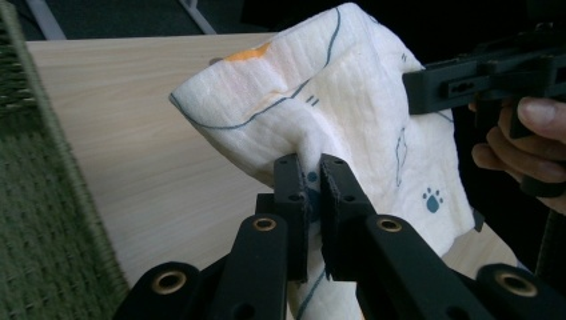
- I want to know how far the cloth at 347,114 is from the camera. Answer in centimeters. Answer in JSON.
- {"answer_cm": 11.0}
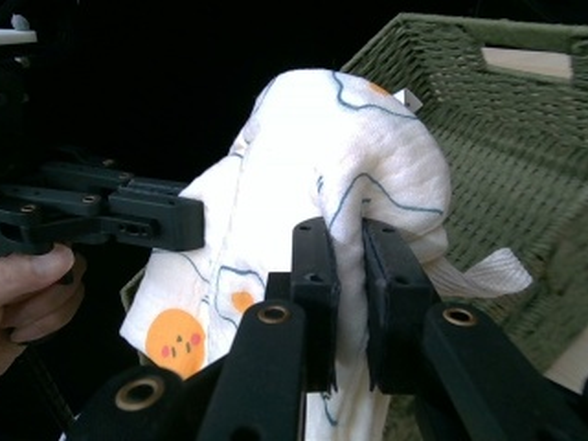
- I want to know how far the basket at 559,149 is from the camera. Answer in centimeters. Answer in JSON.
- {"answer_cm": 33.4}
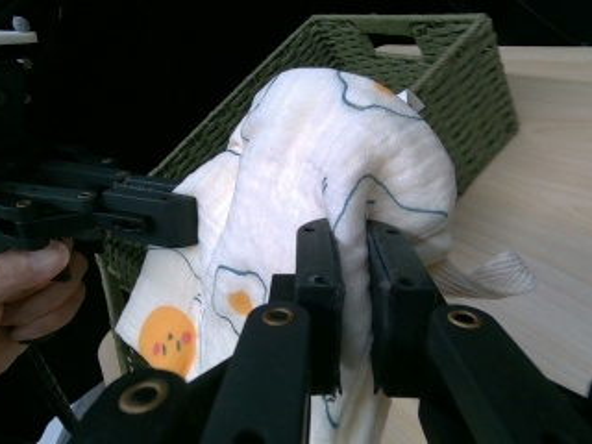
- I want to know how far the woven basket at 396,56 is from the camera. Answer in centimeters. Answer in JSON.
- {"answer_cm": 43.2}
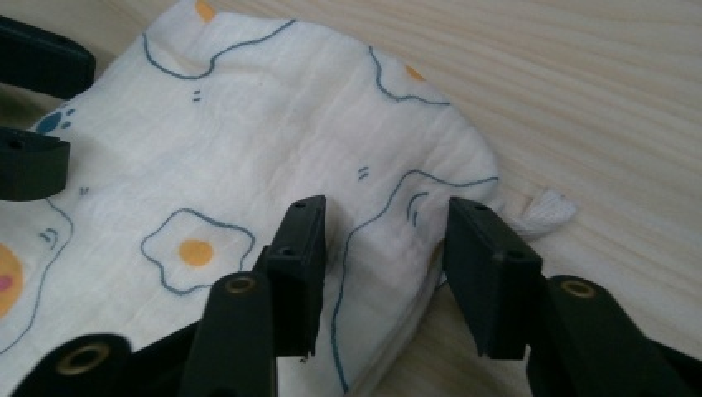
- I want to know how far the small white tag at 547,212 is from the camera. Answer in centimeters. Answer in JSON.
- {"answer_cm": 11.3}
